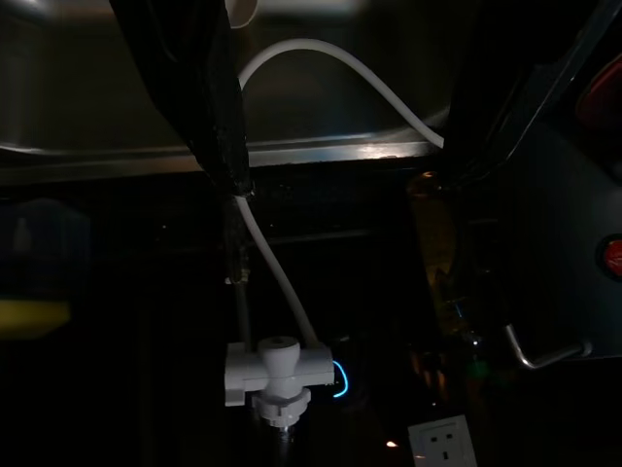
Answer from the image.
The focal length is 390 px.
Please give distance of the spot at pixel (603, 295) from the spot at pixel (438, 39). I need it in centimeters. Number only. 31.0
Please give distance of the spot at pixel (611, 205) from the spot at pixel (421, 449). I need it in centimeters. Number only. 37.1
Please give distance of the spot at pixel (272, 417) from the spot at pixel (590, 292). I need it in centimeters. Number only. 31.9
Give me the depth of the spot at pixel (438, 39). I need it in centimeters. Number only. 41.6
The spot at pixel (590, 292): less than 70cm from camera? yes
